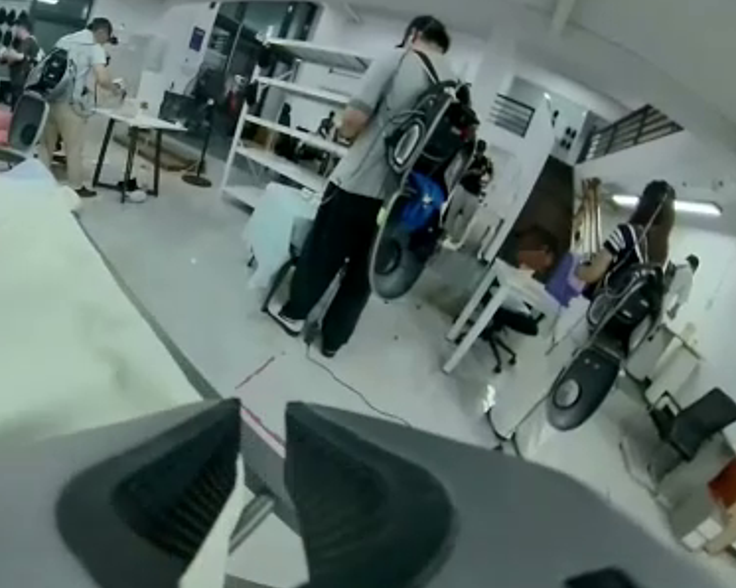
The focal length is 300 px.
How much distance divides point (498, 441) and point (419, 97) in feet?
6.021

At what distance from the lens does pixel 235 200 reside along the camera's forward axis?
10.297 feet

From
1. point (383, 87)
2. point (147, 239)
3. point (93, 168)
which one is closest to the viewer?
point (383, 87)

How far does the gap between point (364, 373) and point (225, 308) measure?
2.780ft

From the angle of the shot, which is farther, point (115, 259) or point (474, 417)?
point (474, 417)

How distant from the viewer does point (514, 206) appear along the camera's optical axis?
14.230ft

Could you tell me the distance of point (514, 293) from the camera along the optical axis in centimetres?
180.6

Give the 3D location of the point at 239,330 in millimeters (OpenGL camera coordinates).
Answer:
(-649, -204, -1440)

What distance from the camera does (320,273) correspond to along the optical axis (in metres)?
1.435

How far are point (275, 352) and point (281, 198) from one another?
33.21 inches

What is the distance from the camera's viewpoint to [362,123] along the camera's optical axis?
3.711ft

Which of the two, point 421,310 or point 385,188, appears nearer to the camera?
point 385,188

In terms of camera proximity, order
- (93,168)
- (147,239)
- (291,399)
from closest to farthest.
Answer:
(291,399), (147,239), (93,168)

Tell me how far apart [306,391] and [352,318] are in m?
0.451

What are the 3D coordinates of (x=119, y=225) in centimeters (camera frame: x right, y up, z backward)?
(-175.3, 46.4, -159.3)

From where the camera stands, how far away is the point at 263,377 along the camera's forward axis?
50.29 inches

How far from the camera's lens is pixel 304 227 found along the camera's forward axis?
57.23 inches

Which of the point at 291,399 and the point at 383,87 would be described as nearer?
the point at 383,87

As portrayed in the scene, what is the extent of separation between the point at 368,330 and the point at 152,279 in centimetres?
141.5

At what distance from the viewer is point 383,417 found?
1463 mm

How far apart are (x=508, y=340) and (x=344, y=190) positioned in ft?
7.372

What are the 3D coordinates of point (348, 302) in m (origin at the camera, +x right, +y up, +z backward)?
(-0.099, -0.047, -1.553)

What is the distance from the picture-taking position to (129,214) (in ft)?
5.852
